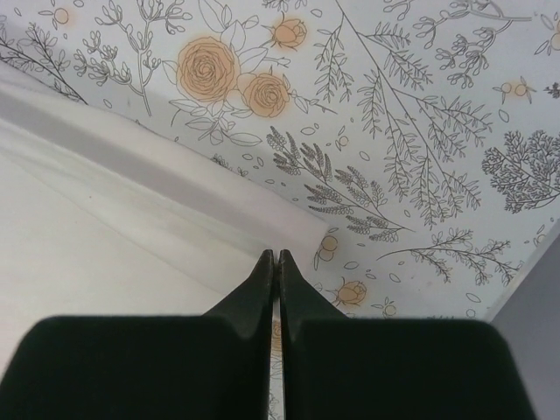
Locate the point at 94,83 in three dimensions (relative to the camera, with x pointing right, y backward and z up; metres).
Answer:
(-0.120, -0.220, 0.084)

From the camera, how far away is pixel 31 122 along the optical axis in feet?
0.703

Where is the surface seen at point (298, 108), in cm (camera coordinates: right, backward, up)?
(1.2, -21.8, 6.7)

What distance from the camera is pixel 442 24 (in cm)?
20.6

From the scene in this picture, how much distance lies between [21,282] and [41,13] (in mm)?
181

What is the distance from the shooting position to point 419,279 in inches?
9.16

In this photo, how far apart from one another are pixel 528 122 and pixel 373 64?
10.5 centimetres

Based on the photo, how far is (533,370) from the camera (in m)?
0.237

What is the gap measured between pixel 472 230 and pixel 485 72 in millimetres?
100

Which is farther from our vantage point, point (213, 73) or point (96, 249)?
point (96, 249)

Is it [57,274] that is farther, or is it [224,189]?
[57,274]

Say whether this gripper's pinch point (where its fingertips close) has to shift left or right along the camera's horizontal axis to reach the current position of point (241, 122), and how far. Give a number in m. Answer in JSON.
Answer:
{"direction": "left", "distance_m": 0.023}

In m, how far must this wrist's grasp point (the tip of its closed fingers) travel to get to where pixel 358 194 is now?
0.098

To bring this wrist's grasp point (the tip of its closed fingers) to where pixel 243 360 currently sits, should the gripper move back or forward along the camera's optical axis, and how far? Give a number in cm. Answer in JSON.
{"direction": "back", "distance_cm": 10.2}

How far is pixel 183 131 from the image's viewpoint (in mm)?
223

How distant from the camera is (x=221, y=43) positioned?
213 millimetres

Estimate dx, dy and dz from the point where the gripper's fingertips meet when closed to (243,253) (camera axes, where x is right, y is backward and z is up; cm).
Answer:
(-2.2, -7.0, -0.6)

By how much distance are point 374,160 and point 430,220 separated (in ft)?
0.180

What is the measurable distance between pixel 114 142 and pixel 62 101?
0.043 m

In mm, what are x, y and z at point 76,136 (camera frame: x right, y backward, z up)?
(-130, -217, 49)

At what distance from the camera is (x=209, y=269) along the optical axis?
227 mm

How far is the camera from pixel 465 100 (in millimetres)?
213

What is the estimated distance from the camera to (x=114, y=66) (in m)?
0.218

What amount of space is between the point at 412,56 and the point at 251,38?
10.0 cm

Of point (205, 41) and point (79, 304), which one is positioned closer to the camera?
point (205, 41)
